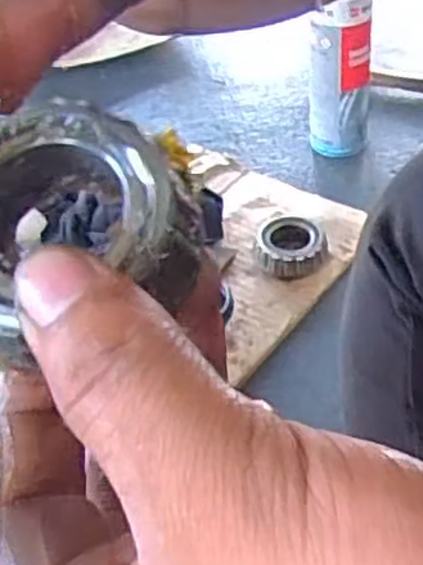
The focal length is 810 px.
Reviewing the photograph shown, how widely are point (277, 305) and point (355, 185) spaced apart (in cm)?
23.3

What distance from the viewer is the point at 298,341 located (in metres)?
0.706

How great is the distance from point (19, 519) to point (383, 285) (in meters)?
0.334

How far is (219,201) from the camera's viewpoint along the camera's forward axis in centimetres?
83.7

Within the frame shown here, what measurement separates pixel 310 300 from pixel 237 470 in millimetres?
623

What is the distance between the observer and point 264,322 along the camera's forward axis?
717 millimetres

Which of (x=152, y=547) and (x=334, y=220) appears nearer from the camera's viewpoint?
(x=152, y=547)

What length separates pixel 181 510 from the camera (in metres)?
0.114

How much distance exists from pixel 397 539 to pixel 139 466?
38mm

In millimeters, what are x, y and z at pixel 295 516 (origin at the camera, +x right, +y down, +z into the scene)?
(11, 31, 110)

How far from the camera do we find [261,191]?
865mm

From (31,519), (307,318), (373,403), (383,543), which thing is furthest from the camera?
(307,318)

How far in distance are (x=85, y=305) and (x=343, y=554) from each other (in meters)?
0.058

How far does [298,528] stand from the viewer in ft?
0.356

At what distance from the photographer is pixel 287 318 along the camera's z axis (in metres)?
0.717

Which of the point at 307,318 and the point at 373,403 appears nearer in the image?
the point at 373,403

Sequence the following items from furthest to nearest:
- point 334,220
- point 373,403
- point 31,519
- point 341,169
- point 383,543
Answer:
point 341,169 > point 334,220 > point 373,403 > point 31,519 > point 383,543

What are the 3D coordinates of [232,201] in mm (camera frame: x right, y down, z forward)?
(22, -86, 851)

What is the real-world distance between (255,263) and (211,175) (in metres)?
0.161

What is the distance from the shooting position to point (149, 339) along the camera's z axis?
0.132 metres

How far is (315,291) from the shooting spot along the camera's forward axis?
741 mm

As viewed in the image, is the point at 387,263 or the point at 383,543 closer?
the point at 383,543

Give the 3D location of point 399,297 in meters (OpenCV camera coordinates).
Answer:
(0.106, 0.009, 0.446)
